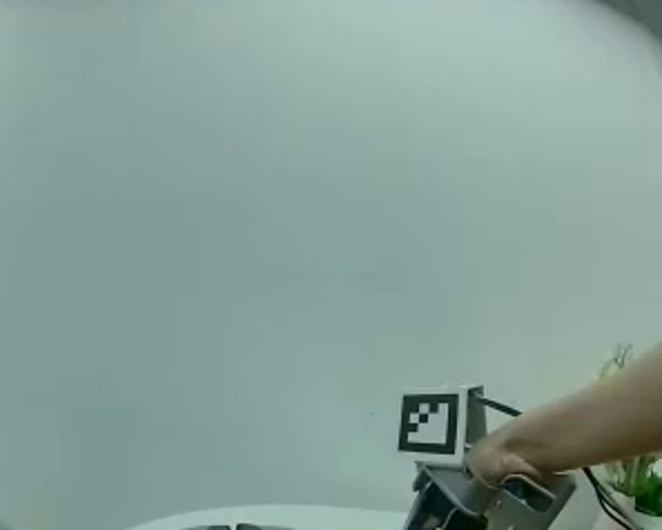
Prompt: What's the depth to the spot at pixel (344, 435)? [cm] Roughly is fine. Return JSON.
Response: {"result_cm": 52}

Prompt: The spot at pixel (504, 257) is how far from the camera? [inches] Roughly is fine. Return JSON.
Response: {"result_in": 25}

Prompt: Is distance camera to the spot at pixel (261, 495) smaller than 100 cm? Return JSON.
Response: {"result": true}

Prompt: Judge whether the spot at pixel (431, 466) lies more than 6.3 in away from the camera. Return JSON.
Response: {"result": true}

